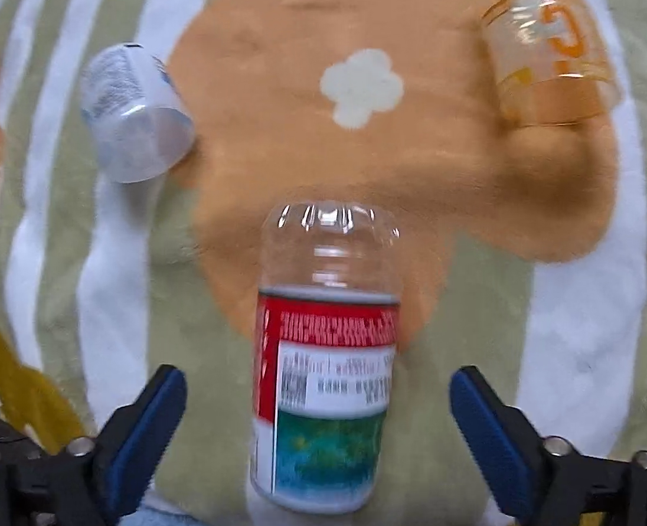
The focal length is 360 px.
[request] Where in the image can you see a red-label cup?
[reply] column 324, row 359
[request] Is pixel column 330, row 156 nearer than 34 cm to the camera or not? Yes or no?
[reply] yes
